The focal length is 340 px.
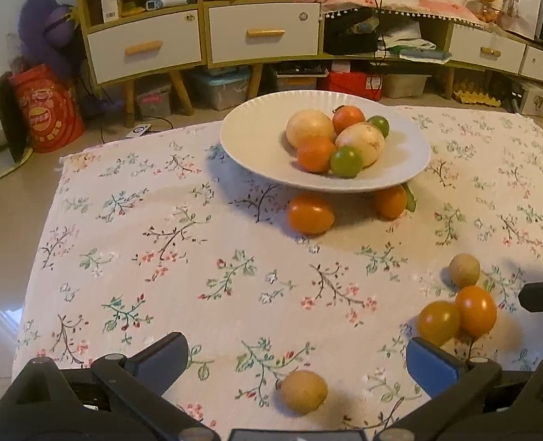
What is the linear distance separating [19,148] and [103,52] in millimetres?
507

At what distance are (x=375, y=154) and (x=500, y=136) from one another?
0.903 ft

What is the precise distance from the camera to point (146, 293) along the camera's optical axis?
0.23 m

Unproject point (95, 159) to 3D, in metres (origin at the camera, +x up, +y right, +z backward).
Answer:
(0.080, -0.216, -0.374)

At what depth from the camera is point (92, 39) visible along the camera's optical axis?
0.86 m

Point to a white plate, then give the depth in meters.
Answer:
(252,147), 0.332 meters

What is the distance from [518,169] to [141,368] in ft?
1.51

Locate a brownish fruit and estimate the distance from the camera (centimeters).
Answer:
(304, 391), 16.2 centimeters

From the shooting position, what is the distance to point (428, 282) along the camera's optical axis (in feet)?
0.78

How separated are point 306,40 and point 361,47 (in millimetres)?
197

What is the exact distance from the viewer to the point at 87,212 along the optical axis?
0.30m

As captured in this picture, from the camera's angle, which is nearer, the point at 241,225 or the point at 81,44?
the point at 241,225

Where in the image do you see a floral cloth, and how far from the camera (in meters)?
(147, 243), 0.269 meters

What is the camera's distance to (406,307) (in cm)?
22.2

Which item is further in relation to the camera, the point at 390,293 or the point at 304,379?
the point at 390,293

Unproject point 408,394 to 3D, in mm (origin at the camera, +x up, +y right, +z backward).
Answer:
(-104, 82, -174)

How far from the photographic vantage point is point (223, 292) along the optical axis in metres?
0.23

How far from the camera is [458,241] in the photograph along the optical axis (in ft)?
0.87

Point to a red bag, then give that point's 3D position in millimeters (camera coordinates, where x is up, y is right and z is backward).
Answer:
(49, 106), at (428, -797, -981)

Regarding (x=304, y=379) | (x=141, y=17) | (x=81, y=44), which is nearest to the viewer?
(x=304, y=379)

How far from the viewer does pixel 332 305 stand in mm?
225
